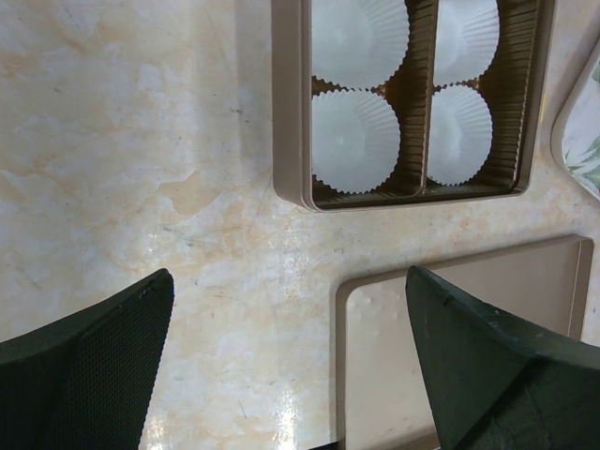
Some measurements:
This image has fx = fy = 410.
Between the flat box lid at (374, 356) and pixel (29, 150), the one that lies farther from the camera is the flat box lid at (374, 356).
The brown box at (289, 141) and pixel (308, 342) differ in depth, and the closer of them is the brown box at (289, 141).
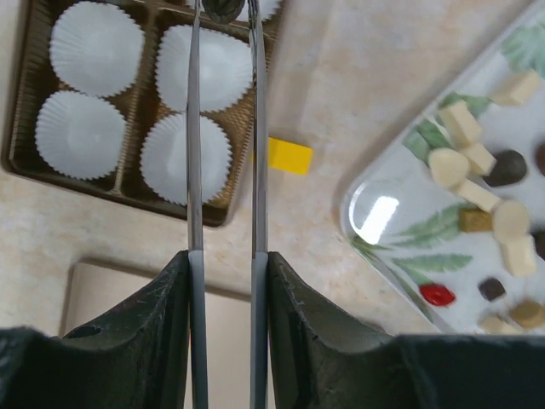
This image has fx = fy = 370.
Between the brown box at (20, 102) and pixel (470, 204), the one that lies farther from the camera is pixel (470, 204).
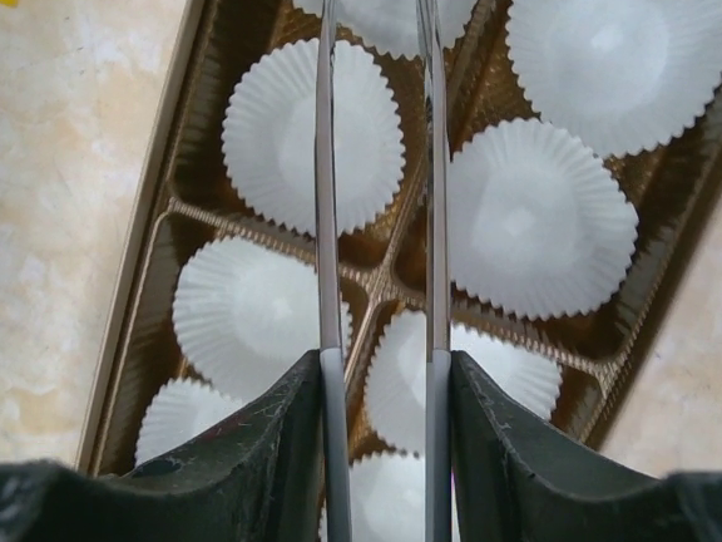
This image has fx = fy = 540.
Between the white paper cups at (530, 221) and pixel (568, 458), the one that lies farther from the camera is the white paper cups at (530, 221).
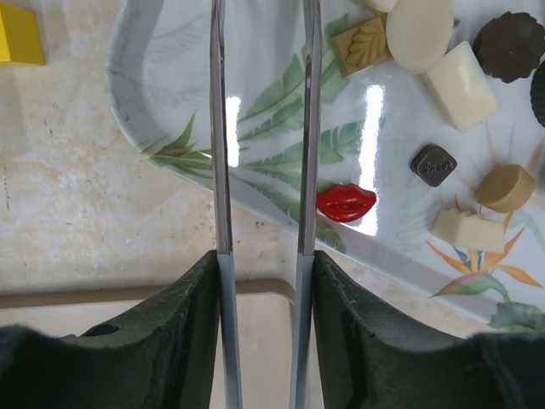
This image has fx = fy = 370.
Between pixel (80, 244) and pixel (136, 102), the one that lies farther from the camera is pixel (80, 244).
